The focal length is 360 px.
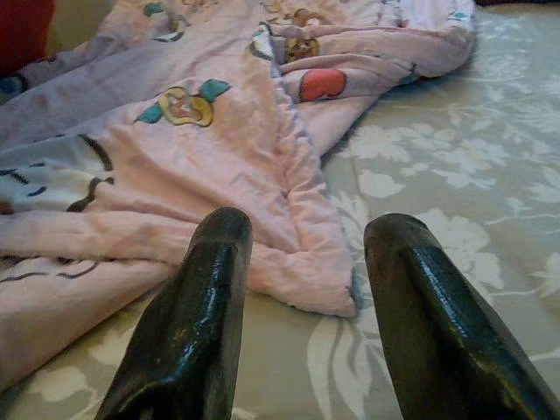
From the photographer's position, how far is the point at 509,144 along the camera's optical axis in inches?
17.87

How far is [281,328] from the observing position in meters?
0.275

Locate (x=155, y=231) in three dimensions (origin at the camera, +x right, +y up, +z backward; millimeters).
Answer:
(-106, -18, -304)

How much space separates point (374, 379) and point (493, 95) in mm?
505

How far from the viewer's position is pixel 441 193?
1.275 feet

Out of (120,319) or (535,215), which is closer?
(120,319)

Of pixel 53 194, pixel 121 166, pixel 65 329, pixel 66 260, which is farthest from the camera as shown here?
pixel 121 166

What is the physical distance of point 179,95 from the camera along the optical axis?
17.35 inches

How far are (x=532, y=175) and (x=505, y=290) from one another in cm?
18.8

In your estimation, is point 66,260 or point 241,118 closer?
point 66,260

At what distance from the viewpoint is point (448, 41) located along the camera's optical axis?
0.537 m

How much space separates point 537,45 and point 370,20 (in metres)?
0.331

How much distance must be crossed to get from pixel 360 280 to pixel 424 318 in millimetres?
249

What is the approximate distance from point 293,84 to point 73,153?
27.6cm

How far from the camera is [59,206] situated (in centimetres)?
32.3

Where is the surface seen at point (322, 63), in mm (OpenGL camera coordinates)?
(64, 213, -508)

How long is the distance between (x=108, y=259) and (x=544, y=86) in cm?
68.4

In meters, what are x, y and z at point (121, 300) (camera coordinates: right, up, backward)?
(-0.125, -0.072, -0.280)

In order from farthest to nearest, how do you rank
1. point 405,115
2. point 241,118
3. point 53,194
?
point 405,115 > point 241,118 > point 53,194

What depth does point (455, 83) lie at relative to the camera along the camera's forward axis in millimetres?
580

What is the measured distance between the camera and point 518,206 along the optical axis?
37.1cm

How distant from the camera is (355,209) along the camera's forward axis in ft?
1.221

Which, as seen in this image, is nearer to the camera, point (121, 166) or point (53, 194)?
point (53, 194)
